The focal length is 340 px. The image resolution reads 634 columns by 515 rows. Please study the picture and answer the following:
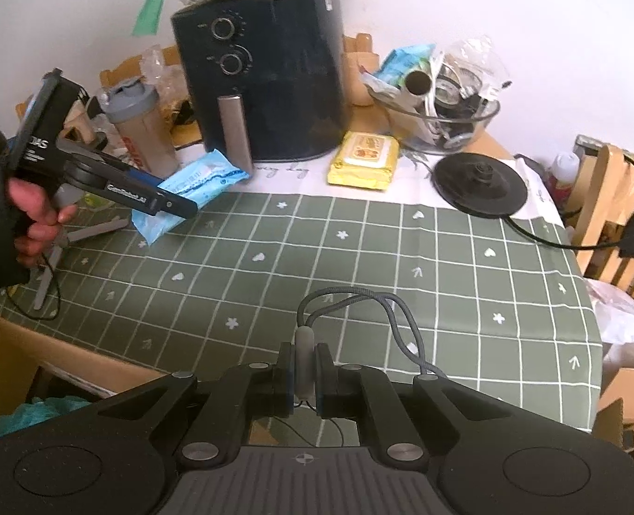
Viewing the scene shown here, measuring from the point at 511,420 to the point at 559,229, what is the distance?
0.478m

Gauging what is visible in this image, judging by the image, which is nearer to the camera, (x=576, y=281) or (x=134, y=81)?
(x=576, y=281)

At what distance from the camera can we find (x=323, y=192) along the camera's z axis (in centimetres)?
50.4

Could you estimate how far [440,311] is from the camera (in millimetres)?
358

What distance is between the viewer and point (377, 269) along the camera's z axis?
0.403m

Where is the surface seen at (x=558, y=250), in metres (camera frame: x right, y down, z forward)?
(0.327, -0.012, 0.391)

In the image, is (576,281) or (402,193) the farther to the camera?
(402,193)

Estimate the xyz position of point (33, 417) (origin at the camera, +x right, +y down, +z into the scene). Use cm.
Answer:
(-19.2, 10.8, 16.0)

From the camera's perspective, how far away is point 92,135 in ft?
1.604

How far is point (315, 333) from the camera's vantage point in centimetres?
35.7

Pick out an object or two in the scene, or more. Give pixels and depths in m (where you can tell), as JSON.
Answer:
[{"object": "grey cable", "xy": [304, 349]}, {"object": "cardboard box", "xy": [6, 364]}, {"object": "bench", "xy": [355, 260], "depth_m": 0.415}]

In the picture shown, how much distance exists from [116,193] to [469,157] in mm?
497

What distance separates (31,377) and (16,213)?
163 millimetres

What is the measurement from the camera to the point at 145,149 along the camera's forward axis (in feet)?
1.651

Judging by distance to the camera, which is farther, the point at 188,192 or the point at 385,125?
the point at 385,125

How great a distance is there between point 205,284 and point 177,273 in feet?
0.159

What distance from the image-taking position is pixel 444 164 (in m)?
0.509

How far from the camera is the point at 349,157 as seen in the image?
493 millimetres
